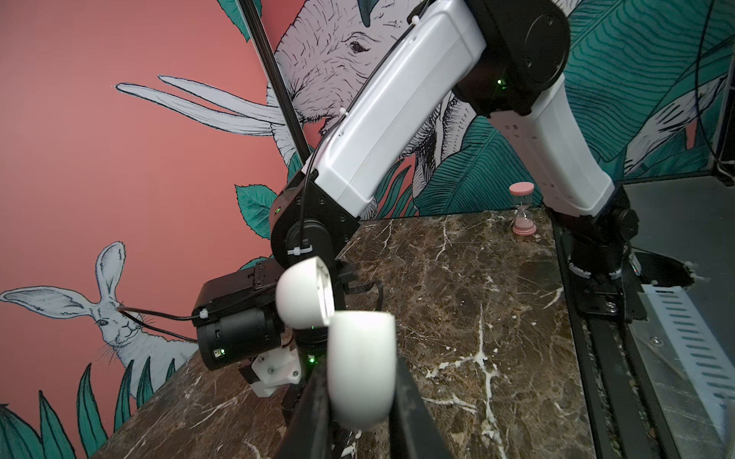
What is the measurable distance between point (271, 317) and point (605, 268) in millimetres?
479

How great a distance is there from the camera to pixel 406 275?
1.907ft

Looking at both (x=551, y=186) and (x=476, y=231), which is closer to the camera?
(x=551, y=186)

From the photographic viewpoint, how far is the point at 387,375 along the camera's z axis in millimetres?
70

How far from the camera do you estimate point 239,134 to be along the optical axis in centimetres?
77.8

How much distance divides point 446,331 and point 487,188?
0.465 m

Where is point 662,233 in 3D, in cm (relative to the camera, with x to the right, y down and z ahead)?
(52.0, 2.0, 44.2)

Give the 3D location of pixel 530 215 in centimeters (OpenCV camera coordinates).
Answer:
(36.9, -1.3, 55.6)

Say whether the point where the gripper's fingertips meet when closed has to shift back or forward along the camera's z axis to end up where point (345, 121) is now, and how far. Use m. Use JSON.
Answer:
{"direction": "forward", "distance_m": 0.118}

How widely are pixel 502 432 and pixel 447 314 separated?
0.577 ft

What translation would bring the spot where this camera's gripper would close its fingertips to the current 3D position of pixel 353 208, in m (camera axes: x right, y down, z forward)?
(-0.005, -0.061, 0.117)

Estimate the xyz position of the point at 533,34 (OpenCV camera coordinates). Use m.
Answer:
(0.142, -0.142, 0.210)

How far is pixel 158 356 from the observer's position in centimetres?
57.3

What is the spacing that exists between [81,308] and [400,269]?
632 mm

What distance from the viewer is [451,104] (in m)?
0.682

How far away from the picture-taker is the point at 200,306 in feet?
0.671

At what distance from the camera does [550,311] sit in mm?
394

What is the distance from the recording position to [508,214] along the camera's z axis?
64.7cm

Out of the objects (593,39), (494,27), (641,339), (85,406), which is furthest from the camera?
(593,39)

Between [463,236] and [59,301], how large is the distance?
81.4 centimetres

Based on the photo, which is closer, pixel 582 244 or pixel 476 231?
pixel 582 244

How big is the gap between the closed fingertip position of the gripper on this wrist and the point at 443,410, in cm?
31.4

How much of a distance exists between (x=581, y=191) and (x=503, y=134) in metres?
0.128

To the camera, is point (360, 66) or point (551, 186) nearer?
point (551, 186)

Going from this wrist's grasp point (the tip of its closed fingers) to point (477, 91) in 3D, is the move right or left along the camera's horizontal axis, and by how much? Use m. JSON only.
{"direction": "right", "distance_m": 0.123}

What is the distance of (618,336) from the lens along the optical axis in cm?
33.8

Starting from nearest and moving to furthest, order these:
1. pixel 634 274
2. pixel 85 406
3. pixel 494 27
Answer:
pixel 494 27 → pixel 634 274 → pixel 85 406
